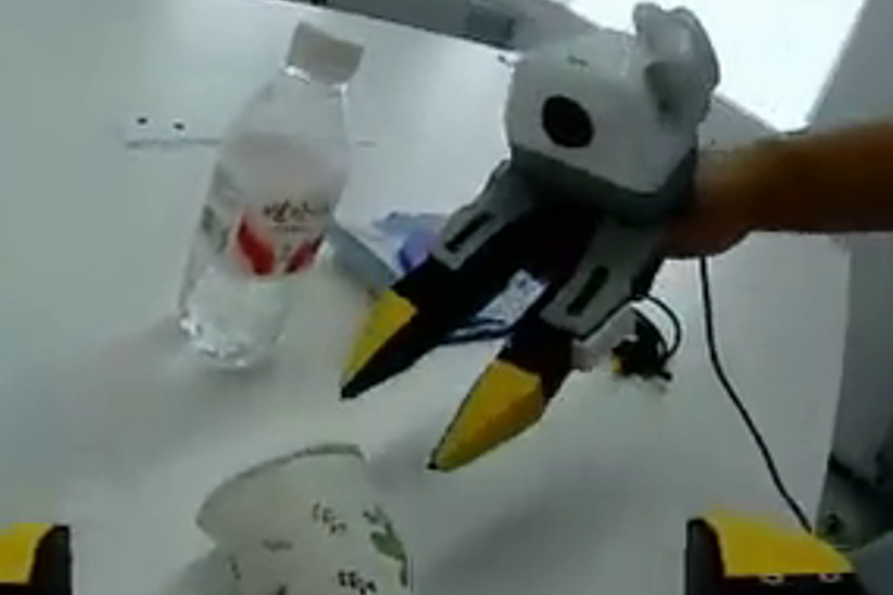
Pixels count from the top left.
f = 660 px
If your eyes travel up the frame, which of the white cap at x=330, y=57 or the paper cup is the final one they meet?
the white cap
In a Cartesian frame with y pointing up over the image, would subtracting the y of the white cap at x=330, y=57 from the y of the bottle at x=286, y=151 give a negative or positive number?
negative
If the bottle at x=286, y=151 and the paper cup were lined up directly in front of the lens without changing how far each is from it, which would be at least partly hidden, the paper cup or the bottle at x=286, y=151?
the bottle
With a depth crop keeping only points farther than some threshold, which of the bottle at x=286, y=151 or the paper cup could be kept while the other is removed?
the bottle
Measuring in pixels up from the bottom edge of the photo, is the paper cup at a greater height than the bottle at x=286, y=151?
no
